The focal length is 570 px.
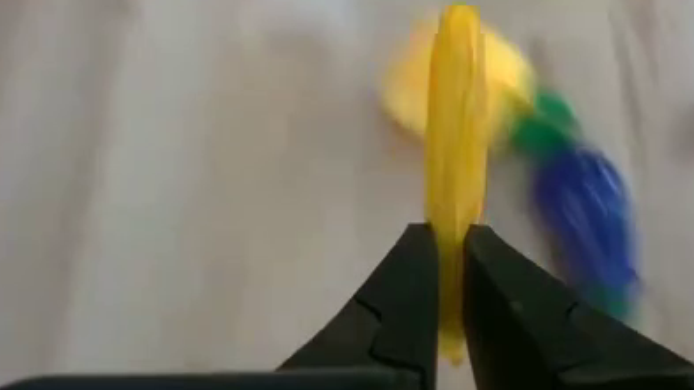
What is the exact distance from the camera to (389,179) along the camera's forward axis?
237 mm

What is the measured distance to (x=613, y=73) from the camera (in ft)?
0.816

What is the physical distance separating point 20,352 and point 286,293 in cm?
9.8

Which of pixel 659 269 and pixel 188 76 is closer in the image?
pixel 659 269

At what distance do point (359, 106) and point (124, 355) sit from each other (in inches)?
5.19

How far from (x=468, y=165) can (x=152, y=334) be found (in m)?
0.166

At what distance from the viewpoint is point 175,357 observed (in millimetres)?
226

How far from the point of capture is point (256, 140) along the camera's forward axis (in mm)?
243

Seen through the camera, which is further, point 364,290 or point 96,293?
point 96,293

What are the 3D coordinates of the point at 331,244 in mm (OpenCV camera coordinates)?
(-6, 19, 231)

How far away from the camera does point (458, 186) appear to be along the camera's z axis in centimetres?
10.3

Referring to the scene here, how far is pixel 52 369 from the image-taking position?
224 millimetres

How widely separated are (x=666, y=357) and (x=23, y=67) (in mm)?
267

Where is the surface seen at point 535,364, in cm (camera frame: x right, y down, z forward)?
(2.1, 1.9, 6.4)

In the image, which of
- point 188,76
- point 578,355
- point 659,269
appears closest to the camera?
point 578,355

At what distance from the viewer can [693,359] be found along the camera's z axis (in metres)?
0.214

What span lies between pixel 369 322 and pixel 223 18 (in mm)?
219

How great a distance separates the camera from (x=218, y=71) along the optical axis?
252mm

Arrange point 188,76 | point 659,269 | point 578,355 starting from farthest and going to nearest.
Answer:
point 188,76 → point 659,269 → point 578,355

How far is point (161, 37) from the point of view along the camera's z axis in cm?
25.6

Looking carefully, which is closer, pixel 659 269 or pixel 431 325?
pixel 431 325

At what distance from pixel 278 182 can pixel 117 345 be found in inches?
3.30

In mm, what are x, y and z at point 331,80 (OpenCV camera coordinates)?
(-6, -50, 250)
